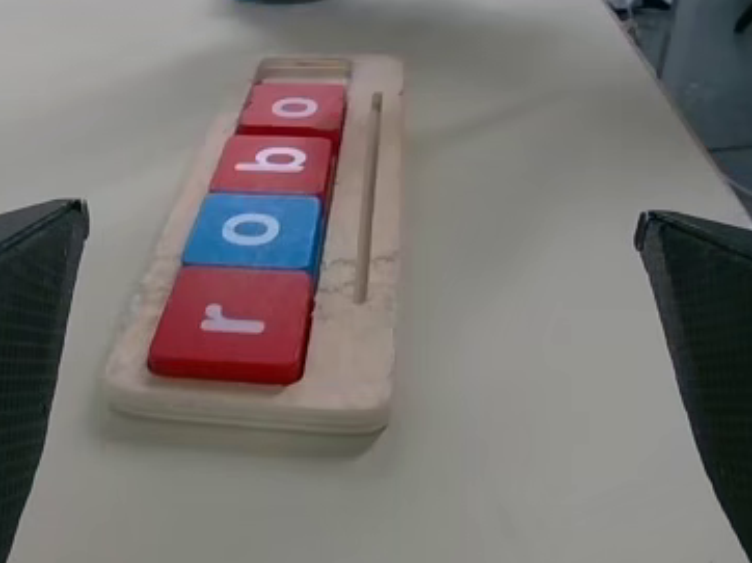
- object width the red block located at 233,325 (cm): 3.0
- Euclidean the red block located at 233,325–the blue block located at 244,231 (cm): 3.2
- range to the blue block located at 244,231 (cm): 19.4
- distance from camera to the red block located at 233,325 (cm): 16.7
